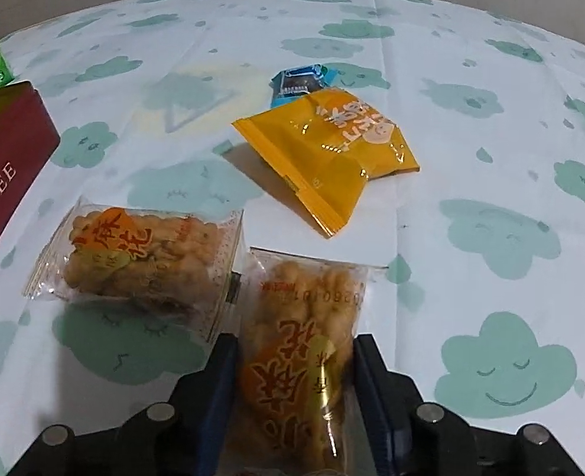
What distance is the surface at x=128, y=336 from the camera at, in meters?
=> 0.132 meters or so.
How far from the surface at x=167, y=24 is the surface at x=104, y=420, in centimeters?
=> Around 38.3 centimeters.
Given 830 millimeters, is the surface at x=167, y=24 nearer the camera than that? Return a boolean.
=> True
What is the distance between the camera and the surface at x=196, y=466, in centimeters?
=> 6.3 centimeters, roughly.
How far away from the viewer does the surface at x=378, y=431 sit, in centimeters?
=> Roughly 7.6 centimeters from the viewpoint.
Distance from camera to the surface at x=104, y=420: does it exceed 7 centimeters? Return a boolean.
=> True
